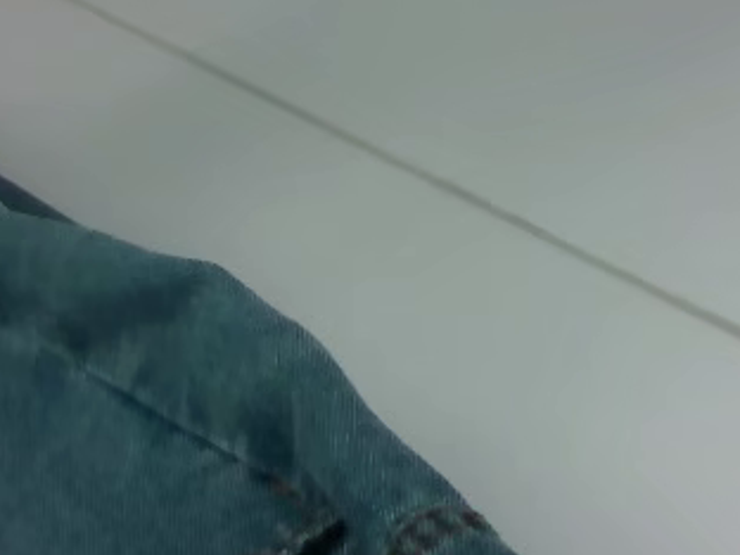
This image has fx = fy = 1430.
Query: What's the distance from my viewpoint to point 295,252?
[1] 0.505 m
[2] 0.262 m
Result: 1
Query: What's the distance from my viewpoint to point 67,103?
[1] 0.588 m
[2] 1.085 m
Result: 1
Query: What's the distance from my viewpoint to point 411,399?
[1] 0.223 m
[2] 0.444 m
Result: 2
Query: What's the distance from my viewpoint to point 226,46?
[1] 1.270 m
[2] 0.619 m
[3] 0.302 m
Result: 2
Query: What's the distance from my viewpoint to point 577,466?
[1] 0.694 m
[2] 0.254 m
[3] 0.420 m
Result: 3
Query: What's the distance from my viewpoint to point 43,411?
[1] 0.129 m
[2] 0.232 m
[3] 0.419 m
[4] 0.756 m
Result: 3
